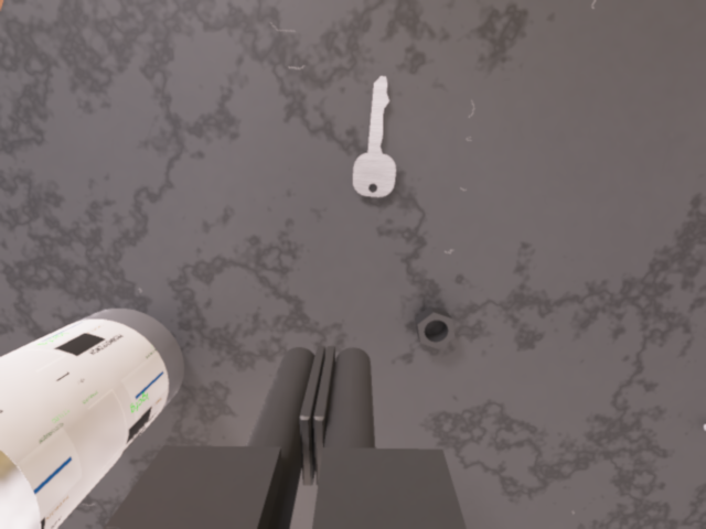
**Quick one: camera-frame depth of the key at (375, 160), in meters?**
0.148 meters

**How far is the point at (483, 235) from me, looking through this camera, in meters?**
0.157 meters

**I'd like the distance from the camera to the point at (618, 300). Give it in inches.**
6.4 inches

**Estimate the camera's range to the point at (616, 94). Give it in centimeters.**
14.4 centimeters

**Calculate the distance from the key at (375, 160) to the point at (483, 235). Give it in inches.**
2.4 inches

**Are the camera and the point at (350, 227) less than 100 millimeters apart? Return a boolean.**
False

